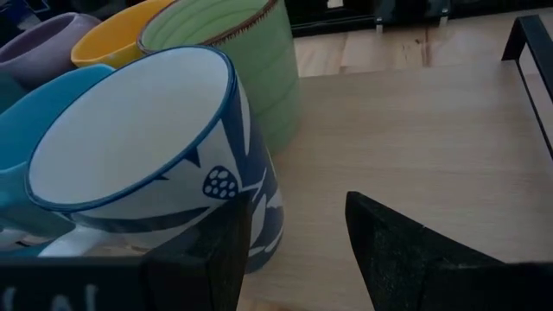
Q: Which way along the left-right axis of the frame is the hand from the lilac ceramic mug seen at (35, 55)?
A: right
Q: To put the lilac ceramic mug seen at (35, 55) at the blue mug seen at (28, 117), which way in the frame must it move? Answer with up or down.
A: down
Q: quick check: the blue mug seen at (28, 117) to the left of gripper?
A: yes
